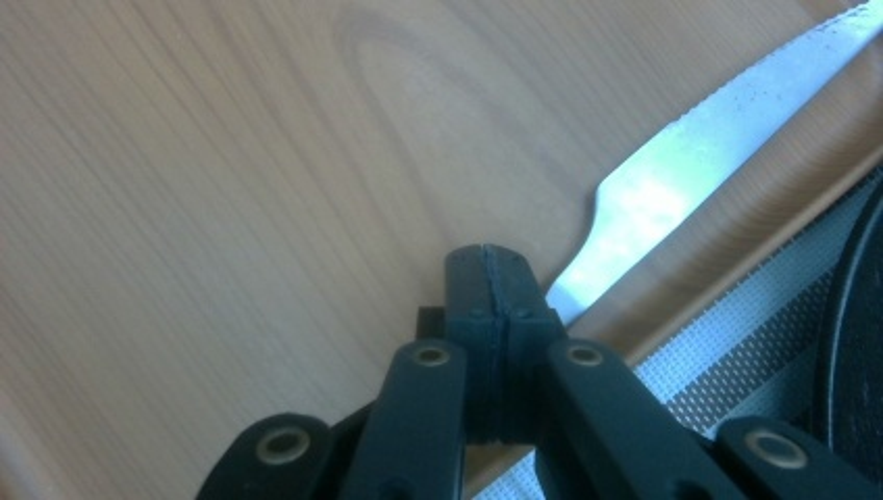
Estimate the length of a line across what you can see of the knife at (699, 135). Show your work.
Real size: about 1.9 cm
Endpoints: (682, 116), (732, 171)
Size in the image = sqrt((732 - 682)^2 + (171 - 116)^2) = 74 px
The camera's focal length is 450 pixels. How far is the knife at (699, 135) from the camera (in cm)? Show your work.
Depth = focal length * real size / size in the image = 450 * 1.9 / 74 = 11.6 cm
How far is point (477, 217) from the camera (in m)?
0.120
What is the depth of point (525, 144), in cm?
12.2
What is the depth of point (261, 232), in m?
0.120
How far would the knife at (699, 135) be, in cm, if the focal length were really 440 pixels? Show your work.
Depth = focal length * real size / size in the image = 440 * 1.9 / 74 = 11.3 cm
